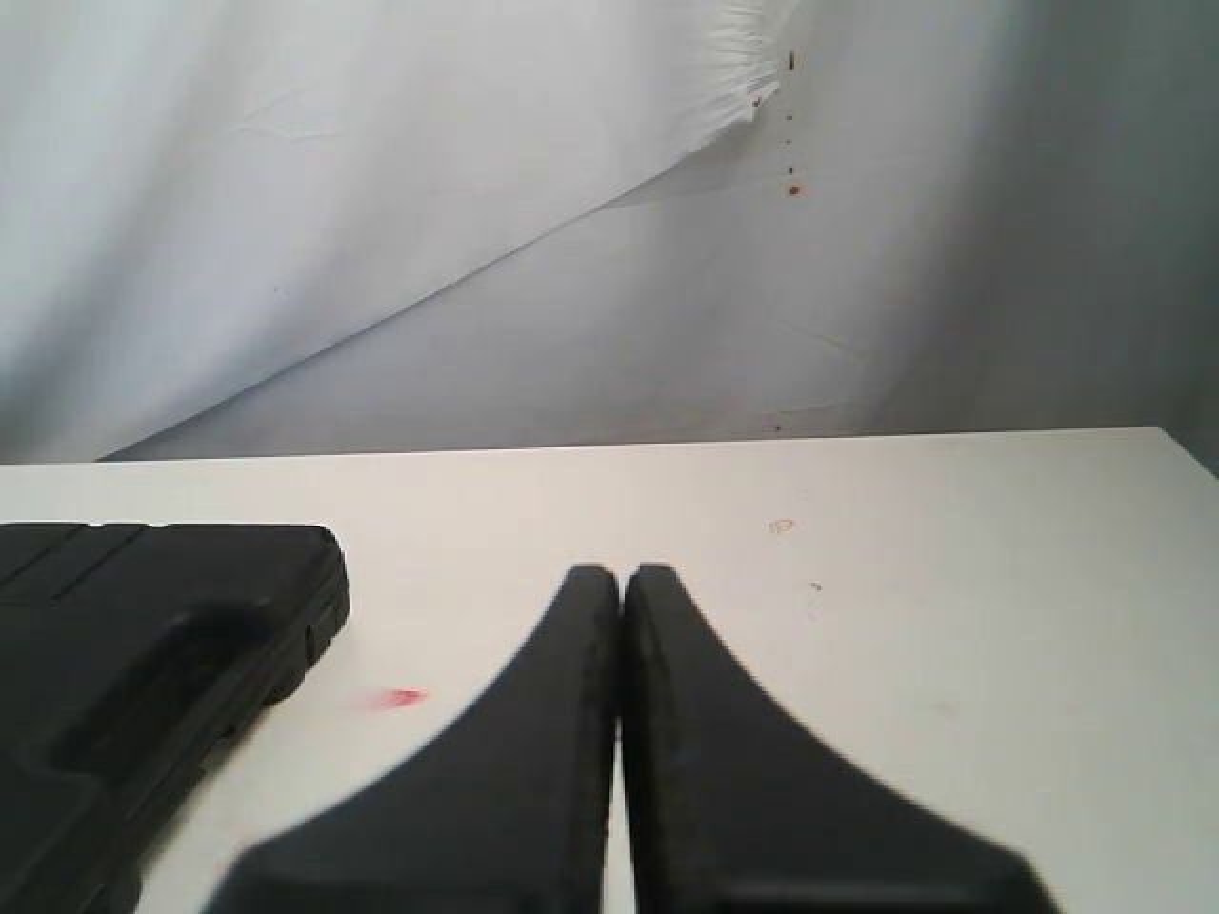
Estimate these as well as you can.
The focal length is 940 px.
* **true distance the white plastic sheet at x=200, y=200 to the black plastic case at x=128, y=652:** 59 cm.
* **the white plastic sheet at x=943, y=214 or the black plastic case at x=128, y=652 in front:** The black plastic case.
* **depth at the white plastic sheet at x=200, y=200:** 89 cm.
